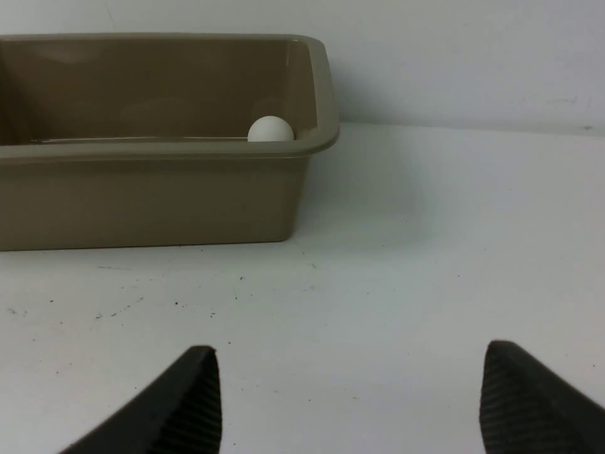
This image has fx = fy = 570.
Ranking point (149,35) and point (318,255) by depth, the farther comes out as point (149,35).
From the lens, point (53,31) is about 583 millimetres away.
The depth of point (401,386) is 301 millimetres.
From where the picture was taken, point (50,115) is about 538 millimetres away.
